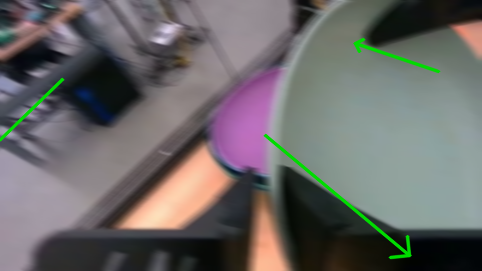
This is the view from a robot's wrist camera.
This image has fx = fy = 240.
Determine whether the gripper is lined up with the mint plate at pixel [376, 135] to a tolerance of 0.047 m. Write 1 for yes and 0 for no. 0
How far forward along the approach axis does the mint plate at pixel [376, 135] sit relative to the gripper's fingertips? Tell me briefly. About 0.05 m, forward only.
